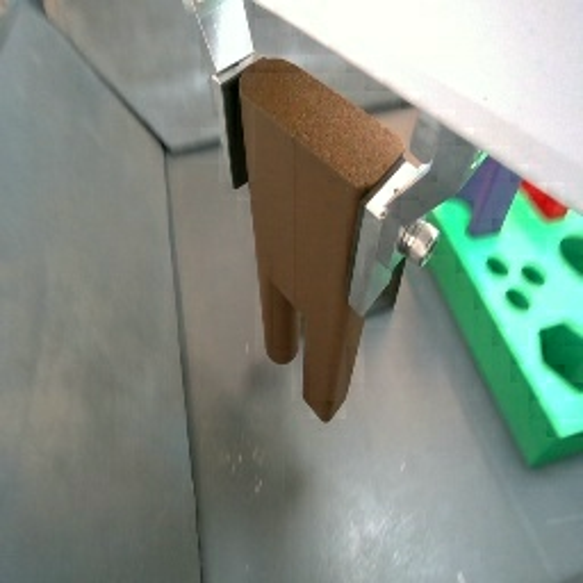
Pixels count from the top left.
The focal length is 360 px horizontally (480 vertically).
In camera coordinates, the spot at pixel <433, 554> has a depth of 267 millimeters.
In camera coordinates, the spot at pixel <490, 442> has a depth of 308 millimeters.
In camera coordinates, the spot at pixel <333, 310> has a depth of 148 millimeters.
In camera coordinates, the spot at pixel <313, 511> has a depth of 285 millimeters.
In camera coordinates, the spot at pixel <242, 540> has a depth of 276 millimeters.
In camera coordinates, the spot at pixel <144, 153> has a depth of 480 millimeters.
